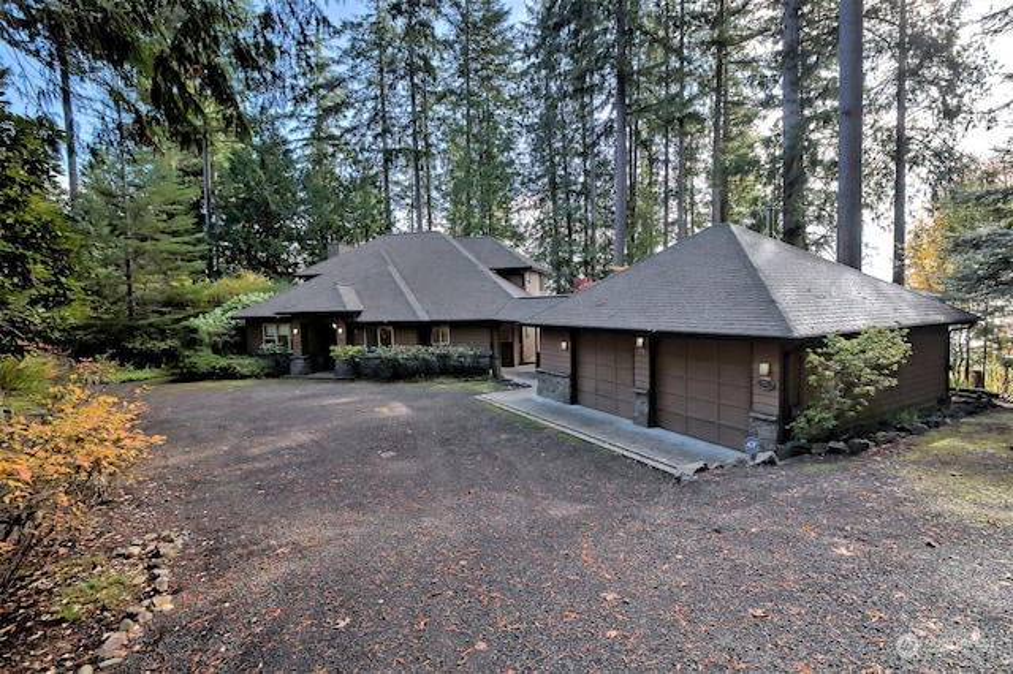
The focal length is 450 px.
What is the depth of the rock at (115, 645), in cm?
347.1
